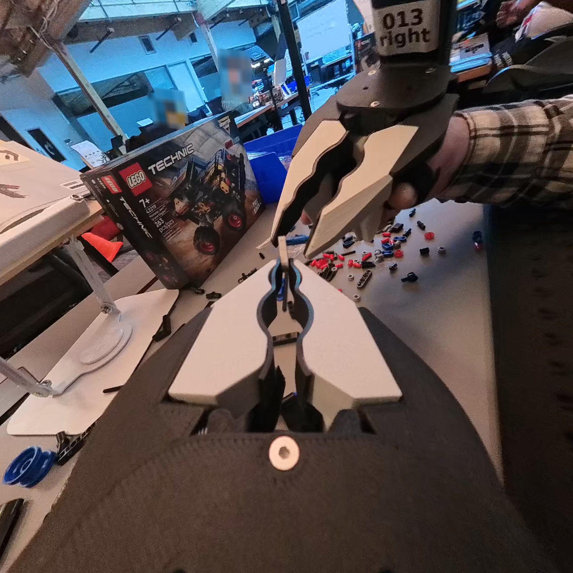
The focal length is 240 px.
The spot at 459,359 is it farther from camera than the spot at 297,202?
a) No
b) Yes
b)
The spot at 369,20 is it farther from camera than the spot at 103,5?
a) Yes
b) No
b)
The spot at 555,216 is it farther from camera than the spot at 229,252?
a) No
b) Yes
a)
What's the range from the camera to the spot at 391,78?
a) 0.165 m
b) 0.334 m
a)
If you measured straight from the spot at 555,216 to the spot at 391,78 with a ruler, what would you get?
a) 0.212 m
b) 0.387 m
a)
